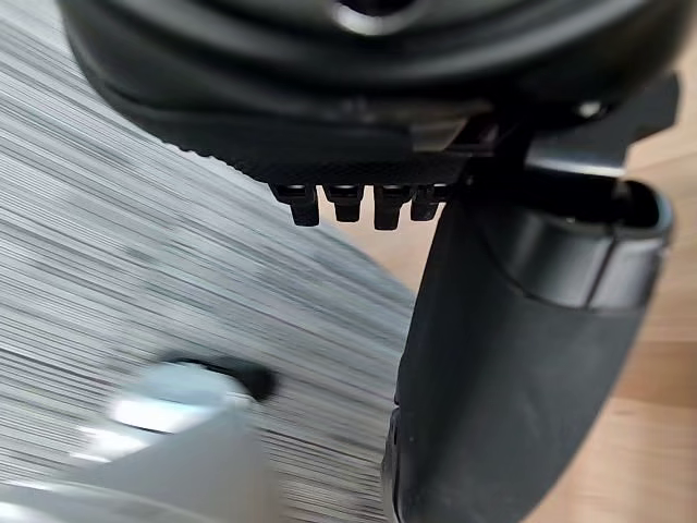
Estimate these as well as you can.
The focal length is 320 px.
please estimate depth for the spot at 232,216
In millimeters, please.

583 mm

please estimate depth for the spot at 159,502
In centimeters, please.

15.3 cm

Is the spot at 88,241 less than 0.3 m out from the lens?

no

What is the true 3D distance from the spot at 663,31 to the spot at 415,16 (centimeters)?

3.0 cm

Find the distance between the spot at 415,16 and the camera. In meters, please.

0.037 m

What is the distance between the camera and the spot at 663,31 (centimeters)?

3.7 cm

